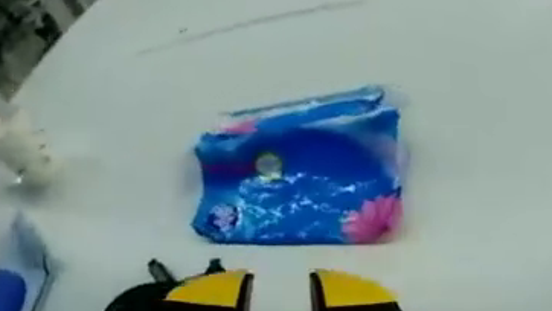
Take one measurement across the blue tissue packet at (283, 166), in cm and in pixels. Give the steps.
True size ≈ 12.1 cm
Endpoints: (201, 168), (399, 164)
Size in the image = √((399 − 201)² + (168 − 164)²) = 198 px
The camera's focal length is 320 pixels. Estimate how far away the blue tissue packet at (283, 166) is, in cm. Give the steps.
Distance from the camera = focal length × true size / size in the image = 320 × 12.1 / 198 = 19.6 cm
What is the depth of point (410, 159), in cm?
18.7
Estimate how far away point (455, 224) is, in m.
0.149
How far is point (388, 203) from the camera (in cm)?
16.3
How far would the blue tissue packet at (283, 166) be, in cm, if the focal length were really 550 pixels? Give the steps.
Distance from the camera = focal length × true size / size in the image = 550 × 12.1 / 198 = 33.6 cm
